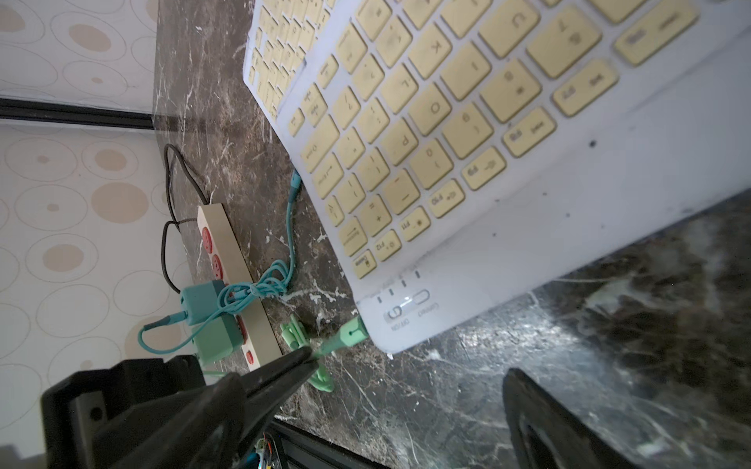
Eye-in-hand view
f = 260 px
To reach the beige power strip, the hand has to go left.
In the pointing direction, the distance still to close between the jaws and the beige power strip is 167 mm.
